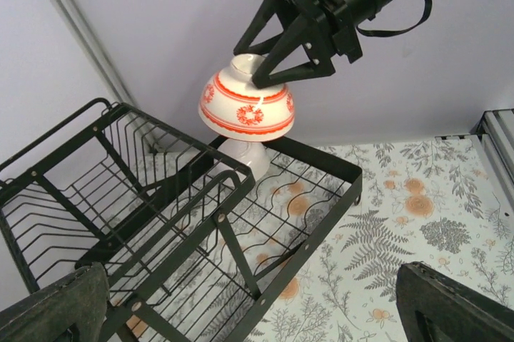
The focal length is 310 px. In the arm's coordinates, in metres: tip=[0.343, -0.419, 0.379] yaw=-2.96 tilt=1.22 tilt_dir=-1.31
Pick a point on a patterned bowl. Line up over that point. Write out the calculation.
Patterned bowl: at (245, 112)
Spot straight below the gripper: below the picture
Gap right in the picture ~ -0.023 m
Gap up in the picture ~ 0.221 m
Picture right, in the arm's axes = (cos(yaw), sin(yaw)) = (cos(-2.96), sin(-2.96)) = (-0.984, -0.181)
Picture up, in the arm's axes = (-sin(yaw), cos(yaw)) = (0.181, -0.984)
Move = gap right * picture right + gap up * picture up = -0.023 * (-0.984, -0.181) + 0.221 * (0.181, -0.984) = (0.063, -0.213) m
Target = tip + move = (0.343, -0.419) + (0.063, -0.213) = (0.406, -0.632) m
Distance to move = sqrt(0.063**2 + (-0.213)**2) = 0.222 m
Lined up already (within 0.02 m)? 0.222 >= 0.02, so no
